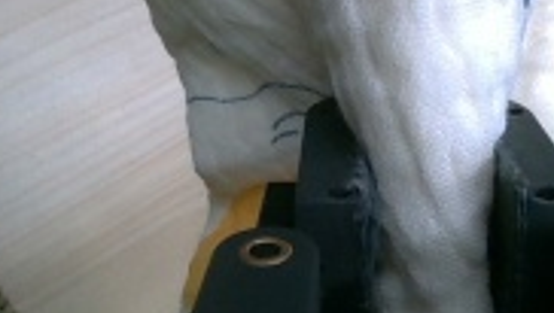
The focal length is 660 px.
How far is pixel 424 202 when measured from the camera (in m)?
0.083

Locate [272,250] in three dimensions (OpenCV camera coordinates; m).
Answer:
(0.000, 0.010, 0.074)

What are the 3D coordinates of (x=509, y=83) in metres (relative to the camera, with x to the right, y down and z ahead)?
(0.031, -0.010, 0.086)

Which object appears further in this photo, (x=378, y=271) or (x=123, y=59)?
(x=123, y=59)

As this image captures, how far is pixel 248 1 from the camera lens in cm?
9.2

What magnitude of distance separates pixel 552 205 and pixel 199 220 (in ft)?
0.768

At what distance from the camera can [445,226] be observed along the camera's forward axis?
0.083m

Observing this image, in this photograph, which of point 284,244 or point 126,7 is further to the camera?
point 126,7

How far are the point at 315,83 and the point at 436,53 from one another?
23 millimetres

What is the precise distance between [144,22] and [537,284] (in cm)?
26.6

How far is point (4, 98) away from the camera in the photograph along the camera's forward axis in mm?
285

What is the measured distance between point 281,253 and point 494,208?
30 millimetres

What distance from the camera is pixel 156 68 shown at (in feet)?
1.014

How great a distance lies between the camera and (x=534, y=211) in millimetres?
73

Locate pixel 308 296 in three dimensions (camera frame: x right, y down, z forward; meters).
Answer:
(0.003, 0.013, 0.065)

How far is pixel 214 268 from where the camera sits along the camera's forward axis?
7.0 cm

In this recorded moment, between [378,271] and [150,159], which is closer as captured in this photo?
[378,271]

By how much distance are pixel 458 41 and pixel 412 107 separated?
0.033 feet

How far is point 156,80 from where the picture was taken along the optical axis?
1.009 ft

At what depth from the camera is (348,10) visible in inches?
3.17
